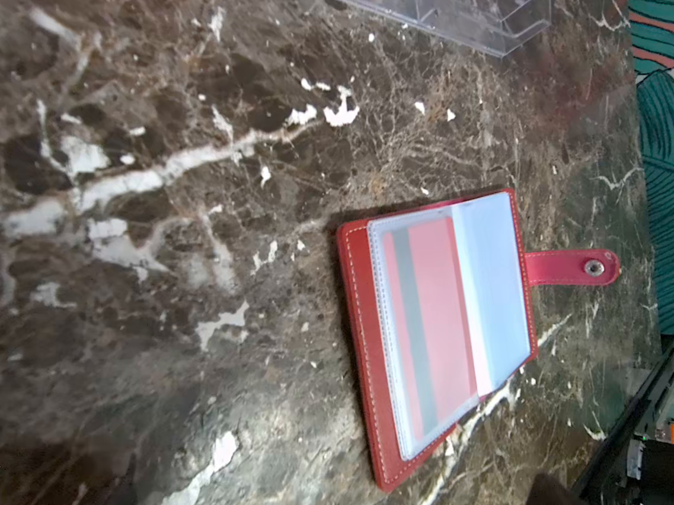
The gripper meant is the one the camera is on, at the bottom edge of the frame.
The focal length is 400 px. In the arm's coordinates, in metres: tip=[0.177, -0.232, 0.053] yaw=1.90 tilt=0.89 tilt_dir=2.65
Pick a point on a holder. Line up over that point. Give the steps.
Holder: pixel (354, 320)
Going straight down, the gripper lands at: (231, 453)
Gap right in the picture ≈ 0.047 m
Gap up in the picture ≈ 0.038 m
Picture right, in the arm's axes = (cos(yaw), sin(yaw)) = (cos(1.90), sin(1.90)) = (-0.323, 0.946)
Picture up, in the arm's axes = (-sin(yaw), cos(yaw)) = (-0.946, -0.323)
Move = gap right × picture right + gap up × picture up = 0.047 × (-0.323, 0.946) + 0.038 × (-0.946, -0.323) = (-0.051, 0.032) m
New position = tip + move = (0.177, -0.232) + (-0.051, 0.032) = (0.126, -0.200) m
Distance to move = √((-0.051)² + 0.032²) = 0.060 m
Lined up to begin with (within 0.02 m)? 0.060 ≥ 0.02, so no
